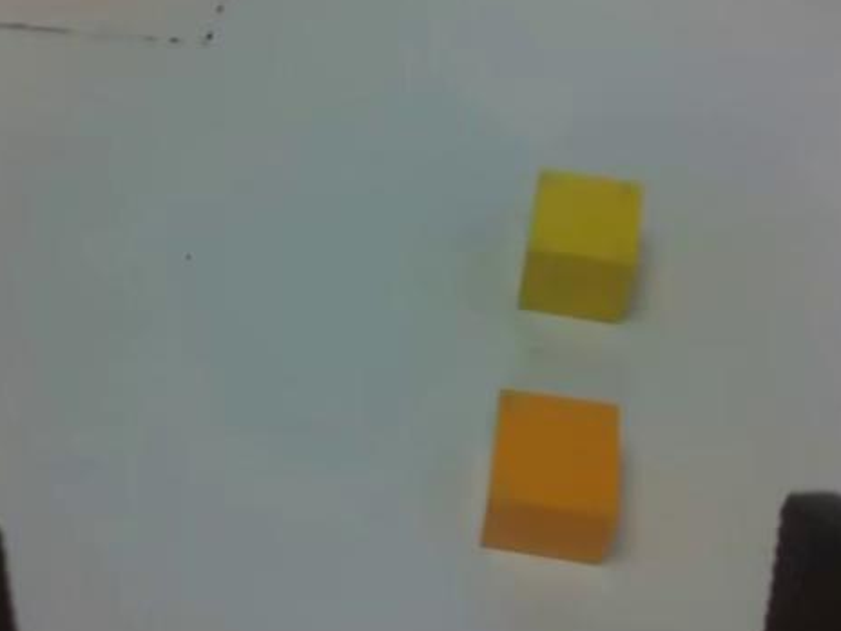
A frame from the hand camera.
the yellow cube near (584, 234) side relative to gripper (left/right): right
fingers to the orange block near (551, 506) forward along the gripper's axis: 19.4 centimetres
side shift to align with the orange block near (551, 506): right: 6.4 centimetres
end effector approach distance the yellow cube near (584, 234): 28.8 centimetres
